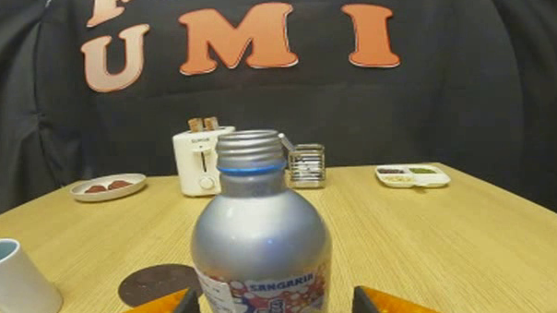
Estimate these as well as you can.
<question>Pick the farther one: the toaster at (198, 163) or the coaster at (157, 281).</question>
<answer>the toaster</answer>
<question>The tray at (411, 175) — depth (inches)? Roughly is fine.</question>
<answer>22 in</answer>
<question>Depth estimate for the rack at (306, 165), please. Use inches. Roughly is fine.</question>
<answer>23 in</answer>
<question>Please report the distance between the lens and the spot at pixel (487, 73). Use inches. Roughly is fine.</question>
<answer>27 in</answer>
